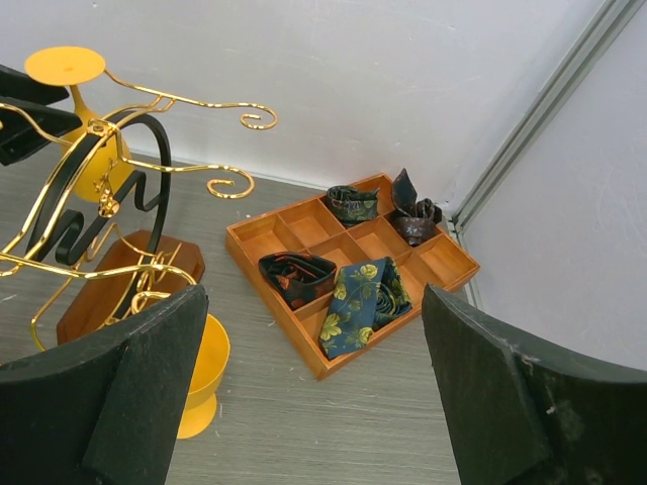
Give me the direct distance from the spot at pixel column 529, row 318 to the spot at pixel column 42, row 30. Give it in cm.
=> 86.1 centimetres
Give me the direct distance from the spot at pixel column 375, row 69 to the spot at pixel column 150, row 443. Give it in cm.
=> 63.6 centimetres
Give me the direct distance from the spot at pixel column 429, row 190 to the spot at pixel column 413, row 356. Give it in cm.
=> 36.6 centimetres
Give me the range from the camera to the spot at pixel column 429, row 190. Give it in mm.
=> 812 millimetres
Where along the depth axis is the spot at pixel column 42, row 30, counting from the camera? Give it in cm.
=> 59.3 centimetres
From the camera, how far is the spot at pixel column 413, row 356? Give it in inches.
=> 23.2 inches
